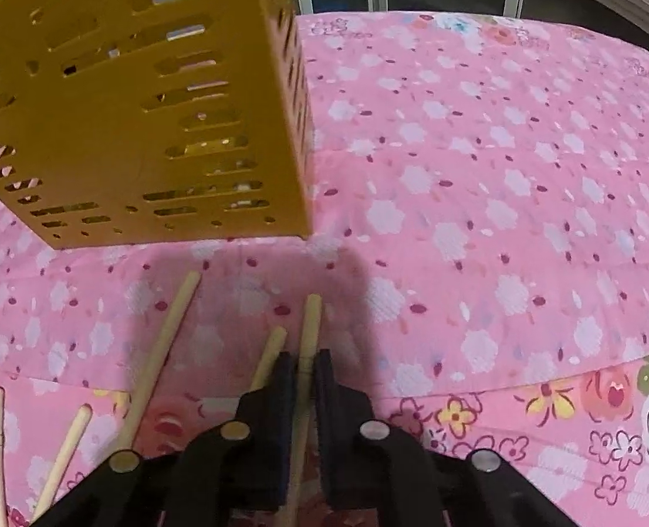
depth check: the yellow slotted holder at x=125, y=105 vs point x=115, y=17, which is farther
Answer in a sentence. Of the two, the yellow slotted holder at x=125, y=105 and point x=115, y=17, the farther is the yellow slotted holder at x=125, y=105.
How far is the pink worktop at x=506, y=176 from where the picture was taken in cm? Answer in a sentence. Relative to the camera, the pink worktop at x=506, y=176 sits at a depth of 15.9 cm.
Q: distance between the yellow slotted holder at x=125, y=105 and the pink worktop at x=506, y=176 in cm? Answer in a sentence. The yellow slotted holder at x=125, y=105 and the pink worktop at x=506, y=176 sit about 16.6 cm from each other.
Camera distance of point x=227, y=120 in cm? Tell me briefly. Point x=227, y=120 appears at a camera distance of 10.1 cm.
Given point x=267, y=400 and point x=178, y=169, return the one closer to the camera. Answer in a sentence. Checking point x=267, y=400 against point x=178, y=169, the one with less depth is point x=267, y=400.
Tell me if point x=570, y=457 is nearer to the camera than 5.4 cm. No
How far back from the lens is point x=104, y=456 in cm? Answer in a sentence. In this image, the depth of point x=104, y=456 is roughly 11.1 cm.
